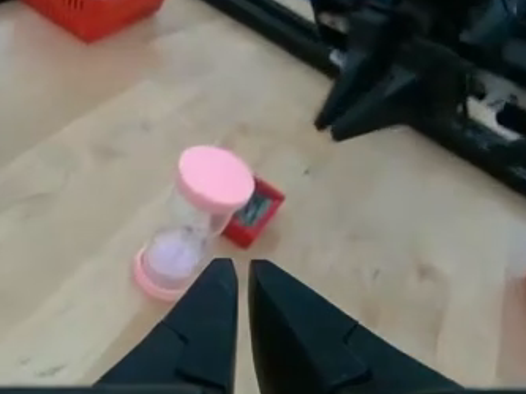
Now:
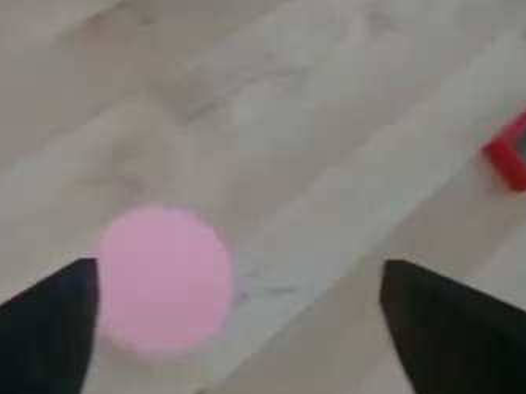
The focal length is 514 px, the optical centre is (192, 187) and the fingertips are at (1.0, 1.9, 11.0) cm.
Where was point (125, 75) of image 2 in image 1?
out of view
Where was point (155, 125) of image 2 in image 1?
out of view
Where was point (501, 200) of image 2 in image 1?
[234, 255]
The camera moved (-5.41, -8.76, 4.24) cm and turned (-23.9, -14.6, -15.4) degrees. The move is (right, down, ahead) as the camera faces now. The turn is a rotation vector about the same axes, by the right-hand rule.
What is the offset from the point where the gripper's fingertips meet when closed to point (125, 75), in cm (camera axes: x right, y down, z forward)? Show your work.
In image 1: out of view, so can't triangulate
Depth by eye ~ 26.7 cm
Right of the camera = (x - centre x) * depth / focal length = (125 - 192) * 26.7 / 514 = -3.5 cm
Down from the camera = (y - centre y) * depth / focal length = (75 - 187) * 26.7 / 514 = -5.8 cm
Offset = (right, down, depth) - fingertips = (-3.5, -5.8, 26.7) - (1.0, 1.9, 11.0) = (-4.5, -7.7, 15.7) cm
Between the fingers? no
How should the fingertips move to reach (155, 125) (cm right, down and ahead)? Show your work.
In image 1: out of view, so can't triangulate
Depth by eye ~ 26.4 cm
Right of the camera = (x - centre x) * depth / focal length = (155 - 192) * 26.4 / 514 = -1.9 cm
Down from the camera = (y - centre y) * depth / focal length = (125 - 187) * 26.4 / 514 = -3.2 cm
Offset = (right, down, depth) - fingertips = (-1.9, -3.2, 26.4) - (1.0, 1.9, 11.0) = (-2.9, -5.1, 15.4) cm
Between the fingers? no
